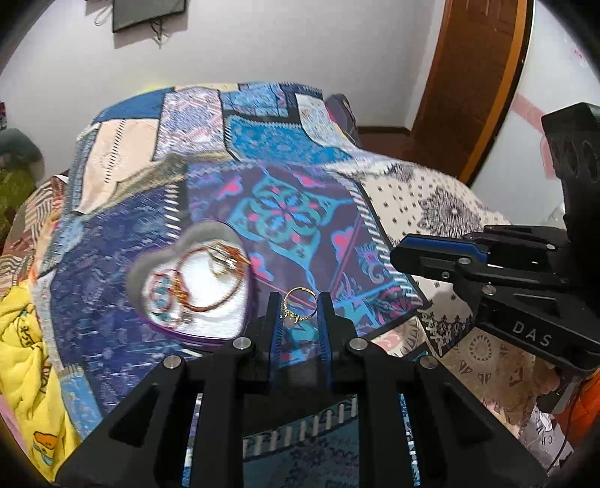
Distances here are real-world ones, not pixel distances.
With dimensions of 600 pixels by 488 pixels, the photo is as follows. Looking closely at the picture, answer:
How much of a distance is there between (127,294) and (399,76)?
2141mm

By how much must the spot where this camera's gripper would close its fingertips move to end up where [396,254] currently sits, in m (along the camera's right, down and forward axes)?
(0.059, -0.027, 0.002)

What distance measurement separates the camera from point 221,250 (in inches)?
6.74

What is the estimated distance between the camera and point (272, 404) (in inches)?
4.93

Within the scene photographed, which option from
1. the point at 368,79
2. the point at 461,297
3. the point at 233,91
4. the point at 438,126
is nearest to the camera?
the point at 461,297

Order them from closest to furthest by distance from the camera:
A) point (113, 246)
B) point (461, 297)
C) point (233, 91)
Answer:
1. point (461, 297)
2. point (113, 246)
3. point (233, 91)

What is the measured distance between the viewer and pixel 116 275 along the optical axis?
15.3 cm

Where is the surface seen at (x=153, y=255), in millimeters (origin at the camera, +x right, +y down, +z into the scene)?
(-116, 10, 155)

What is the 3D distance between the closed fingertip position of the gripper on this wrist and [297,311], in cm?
5.4

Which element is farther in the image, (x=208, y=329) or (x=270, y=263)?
(x=270, y=263)

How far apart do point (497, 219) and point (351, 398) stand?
314 mm

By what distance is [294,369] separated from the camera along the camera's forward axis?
0.147 metres

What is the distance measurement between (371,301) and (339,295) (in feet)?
0.101

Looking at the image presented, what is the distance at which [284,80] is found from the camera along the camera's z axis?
3.913ft

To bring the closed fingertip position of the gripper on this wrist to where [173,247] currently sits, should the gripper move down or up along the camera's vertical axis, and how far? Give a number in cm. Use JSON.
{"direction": "up", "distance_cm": 3.0}

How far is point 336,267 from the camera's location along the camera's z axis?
21.2cm

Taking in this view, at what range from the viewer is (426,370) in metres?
0.061

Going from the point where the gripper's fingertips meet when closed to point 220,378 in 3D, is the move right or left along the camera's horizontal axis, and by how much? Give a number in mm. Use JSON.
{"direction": "left", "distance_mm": 25}

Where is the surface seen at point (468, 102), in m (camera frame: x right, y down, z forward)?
(1.286, -1.075, 1.176)

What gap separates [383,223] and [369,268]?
0.066 meters

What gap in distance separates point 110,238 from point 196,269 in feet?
0.375

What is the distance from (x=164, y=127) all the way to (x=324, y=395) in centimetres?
61.4

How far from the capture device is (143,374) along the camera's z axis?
0.119 m

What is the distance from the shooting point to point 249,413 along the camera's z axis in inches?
4.61

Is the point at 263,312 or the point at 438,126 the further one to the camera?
the point at 438,126

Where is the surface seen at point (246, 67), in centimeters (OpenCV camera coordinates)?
(-31.8, -101.4, 102.9)

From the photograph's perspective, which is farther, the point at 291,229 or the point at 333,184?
the point at 333,184
